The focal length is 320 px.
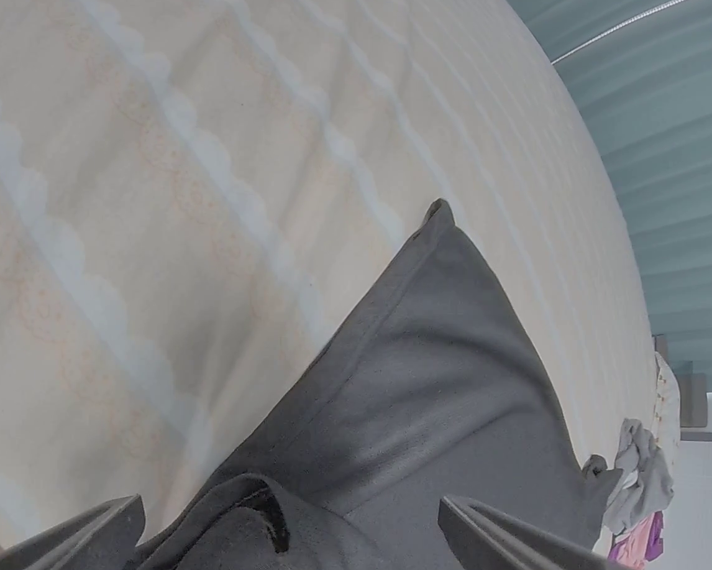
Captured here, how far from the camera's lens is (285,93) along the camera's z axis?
174 mm

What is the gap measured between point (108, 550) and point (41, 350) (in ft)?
0.245

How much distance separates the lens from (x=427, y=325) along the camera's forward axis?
18.9 cm

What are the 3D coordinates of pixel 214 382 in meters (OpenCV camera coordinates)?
(-0.056, 0.038, 0.116)

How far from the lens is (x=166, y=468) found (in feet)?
0.311

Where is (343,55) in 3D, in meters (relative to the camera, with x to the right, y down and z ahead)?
(-0.002, -0.167, 0.216)

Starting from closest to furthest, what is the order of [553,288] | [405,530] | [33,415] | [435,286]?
[33,415]
[405,530]
[435,286]
[553,288]

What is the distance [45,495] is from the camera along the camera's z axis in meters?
0.064

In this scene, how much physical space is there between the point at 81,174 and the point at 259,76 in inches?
4.40

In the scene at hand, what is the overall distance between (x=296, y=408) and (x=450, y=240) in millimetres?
152

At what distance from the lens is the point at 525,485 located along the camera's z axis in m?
0.233

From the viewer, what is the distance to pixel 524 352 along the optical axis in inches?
9.70

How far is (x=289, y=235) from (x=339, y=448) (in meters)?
0.103

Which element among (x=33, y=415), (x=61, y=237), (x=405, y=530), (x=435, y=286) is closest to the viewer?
(x=33, y=415)

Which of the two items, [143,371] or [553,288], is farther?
[553,288]

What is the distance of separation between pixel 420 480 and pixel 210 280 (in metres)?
0.151

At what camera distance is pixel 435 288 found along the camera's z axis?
0.199 metres

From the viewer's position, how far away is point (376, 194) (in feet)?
0.647

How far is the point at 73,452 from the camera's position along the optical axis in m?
0.076

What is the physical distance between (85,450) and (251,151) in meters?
0.151

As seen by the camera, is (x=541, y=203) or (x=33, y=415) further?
(x=541, y=203)

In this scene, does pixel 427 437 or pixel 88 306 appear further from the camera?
pixel 427 437

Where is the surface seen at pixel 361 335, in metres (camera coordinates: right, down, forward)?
(0.003, 0.025, 0.163)
